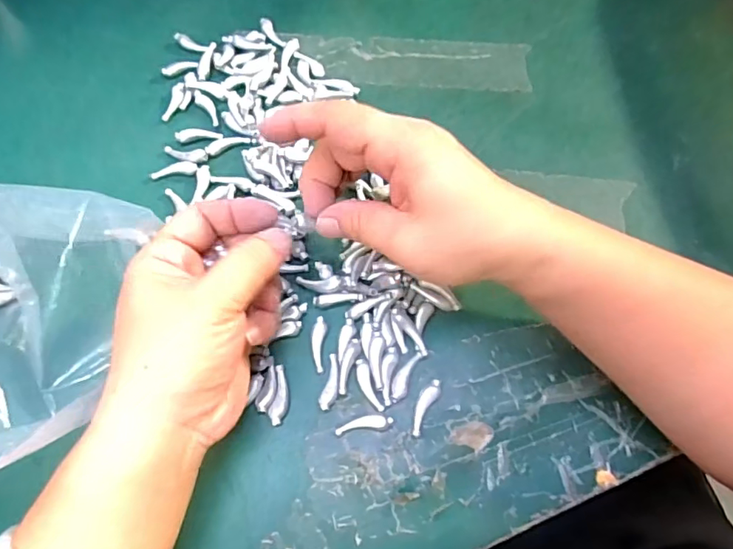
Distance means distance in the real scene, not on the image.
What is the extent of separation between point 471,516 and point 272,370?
0.125 metres

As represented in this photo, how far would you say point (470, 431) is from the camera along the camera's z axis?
26.8 centimetres

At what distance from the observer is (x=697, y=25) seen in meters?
0.373

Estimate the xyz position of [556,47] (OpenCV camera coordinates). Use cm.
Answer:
(13.6, -16.3, 37.1)

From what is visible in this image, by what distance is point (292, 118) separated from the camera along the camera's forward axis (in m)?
0.230

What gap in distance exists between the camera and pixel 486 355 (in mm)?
285

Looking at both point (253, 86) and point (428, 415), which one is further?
point (253, 86)

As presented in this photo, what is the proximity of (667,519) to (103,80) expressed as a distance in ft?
1.631

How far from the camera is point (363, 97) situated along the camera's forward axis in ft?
1.166

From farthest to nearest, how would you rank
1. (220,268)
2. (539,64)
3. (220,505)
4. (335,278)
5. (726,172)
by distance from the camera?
(539,64) → (726,172) → (335,278) → (220,505) → (220,268)

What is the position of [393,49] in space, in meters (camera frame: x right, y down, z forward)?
(0.020, -0.163, 0.374)

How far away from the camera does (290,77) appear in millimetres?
354

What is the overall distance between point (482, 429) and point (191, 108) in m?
0.278

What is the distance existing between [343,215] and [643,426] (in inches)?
7.47

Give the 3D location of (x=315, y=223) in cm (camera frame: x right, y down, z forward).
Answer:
(-2.5, -2.5, 25.6)

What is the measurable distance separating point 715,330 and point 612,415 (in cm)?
7.4

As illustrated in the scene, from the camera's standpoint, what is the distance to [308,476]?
0.261m

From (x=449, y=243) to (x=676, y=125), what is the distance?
222 mm

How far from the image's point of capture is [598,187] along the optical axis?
32.6 centimetres

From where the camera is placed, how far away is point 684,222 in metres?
0.317

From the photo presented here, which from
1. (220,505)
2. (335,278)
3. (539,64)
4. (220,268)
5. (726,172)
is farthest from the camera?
(539,64)

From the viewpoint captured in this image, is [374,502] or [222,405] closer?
[222,405]

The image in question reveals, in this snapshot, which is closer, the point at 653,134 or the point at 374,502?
the point at 374,502
